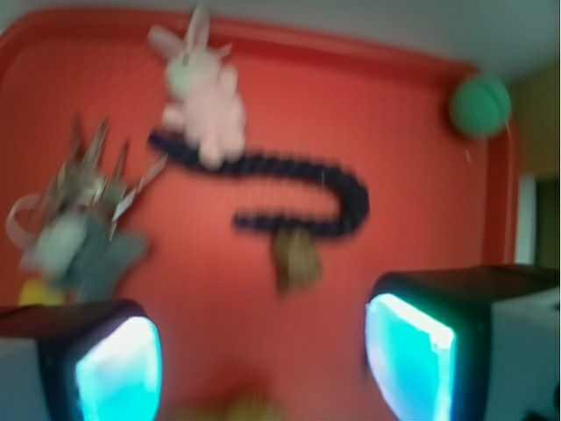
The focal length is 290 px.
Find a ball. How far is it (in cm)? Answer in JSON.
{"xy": [481, 104], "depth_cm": 18.1}
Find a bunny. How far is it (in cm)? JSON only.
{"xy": [203, 89], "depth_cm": 16.9}
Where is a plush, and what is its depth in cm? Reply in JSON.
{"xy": [83, 249], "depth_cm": 15.7}
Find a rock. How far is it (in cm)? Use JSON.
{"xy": [296, 259], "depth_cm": 16.6}
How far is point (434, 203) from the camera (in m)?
0.212
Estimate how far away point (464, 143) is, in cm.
21.6
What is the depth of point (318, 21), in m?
0.188
